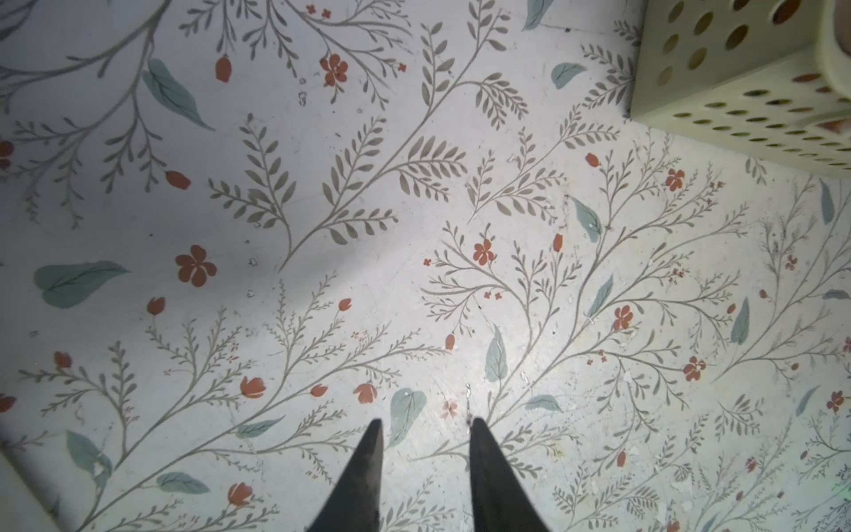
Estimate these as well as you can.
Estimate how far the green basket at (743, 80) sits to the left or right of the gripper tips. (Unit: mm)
right 132 mm
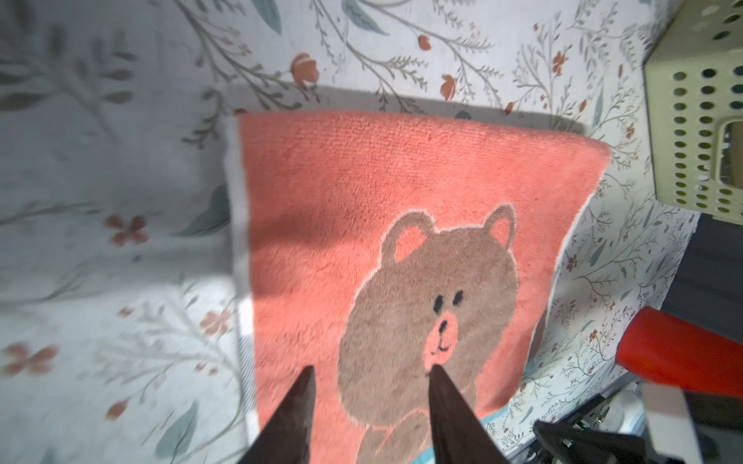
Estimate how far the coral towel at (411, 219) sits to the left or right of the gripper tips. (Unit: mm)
right 24 mm
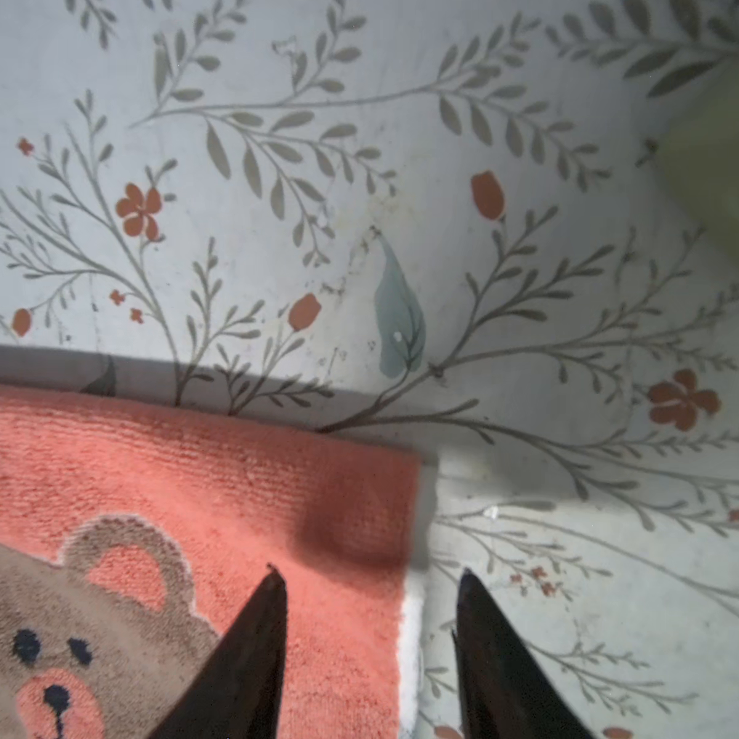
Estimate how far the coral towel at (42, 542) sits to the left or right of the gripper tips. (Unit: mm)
left 104 mm
